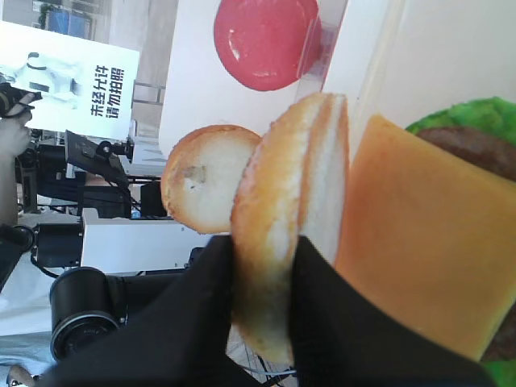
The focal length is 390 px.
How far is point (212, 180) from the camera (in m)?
0.311
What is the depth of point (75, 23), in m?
3.572
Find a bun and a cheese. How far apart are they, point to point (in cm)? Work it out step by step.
Bun: pixel (206, 163), depth ≈ 30.5 cm
Cheese: pixel (427, 251), depth ≈ 15.0 cm
Offset in the image plane ≈ 11.3 cm
Depth offset = 30.5 - 15.0 = 15.5 cm
Distance = √(offset in the image plane² + depth offset²) = √(11.3² + 15.5²) = 19.2 cm
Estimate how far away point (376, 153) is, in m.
0.171
